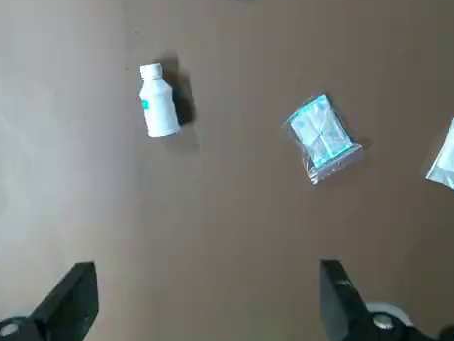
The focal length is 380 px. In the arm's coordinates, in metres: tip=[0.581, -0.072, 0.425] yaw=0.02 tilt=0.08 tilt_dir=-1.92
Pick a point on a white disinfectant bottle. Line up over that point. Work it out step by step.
White disinfectant bottle: at (155, 93)
Where the gripper would land: (236, 111)
Gap right in the image ~ -0.110 m
Gap up in the image ~ 0.031 m
Image right, in the arm's axes = (cos(yaw), sin(yaw)) = (cos(0.02), sin(0.02)) = (1.000, 0.020)
Image up, in the arm's axes = (-sin(yaw), cos(yaw)) = (-0.020, 1.000)
Move = gap right * image right + gap up * image up = -0.110 * (1.000, 0.020) + 0.031 * (-0.020, 1.000) = (-0.111, 0.029) m
New position = tip + move = (0.581, -0.072) + (-0.111, 0.029) = (0.470, -0.043) m
Distance to move = sqrt((-0.111)**2 + 0.029**2) = 0.115 m
Already lined up (within 0.02 m)? 0.115 >= 0.02, so no
